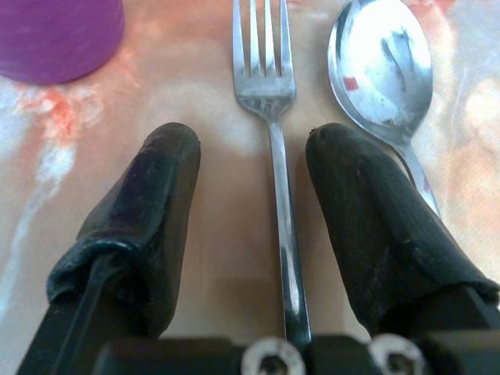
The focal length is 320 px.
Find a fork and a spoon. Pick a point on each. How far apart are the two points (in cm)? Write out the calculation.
Fork: at (273, 141), depth ≈ 10.9 cm
Spoon: at (378, 66), depth ≈ 11.7 cm
Offset across the image ≈ 5.0 cm
Depth offset = 11.7 − 10.9 = 0.8 cm
Straight-line distance = √(offset across the image² + depth offset²) = √(5.0² + 0.8²) = 5.1 cm
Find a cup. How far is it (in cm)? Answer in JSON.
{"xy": [58, 36], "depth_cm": 9.8}
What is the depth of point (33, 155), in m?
0.108
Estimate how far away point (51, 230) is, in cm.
10.1
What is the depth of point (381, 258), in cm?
5.9
